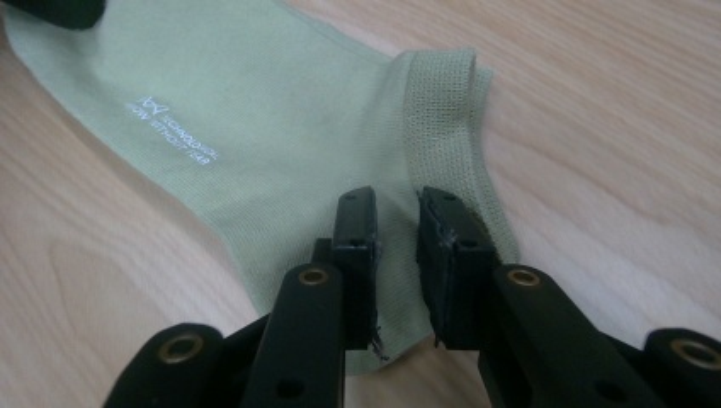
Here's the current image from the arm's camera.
Ranking the surface at (291, 262) and the surface at (585, 167) by depth, the farther comes out as the surface at (585, 167).
The distance from the camera to the surface at (160, 111) is 0.116 metres.
Measured point to point, the surface at (500, 310) and the surface at (585, 167) are 0.077 metres apart.
Out of the surface at (500, 310) and the surface at (206, 79), the one further from the camera is the surface at (206, 79).
Between the surface at (383, 344) and the surface at (130, 175), the one lying at greater depth is the surface at (130, 175).
The surface at (291, 262) and the surface at (160, 111) sit about 0.068 metres from each other.
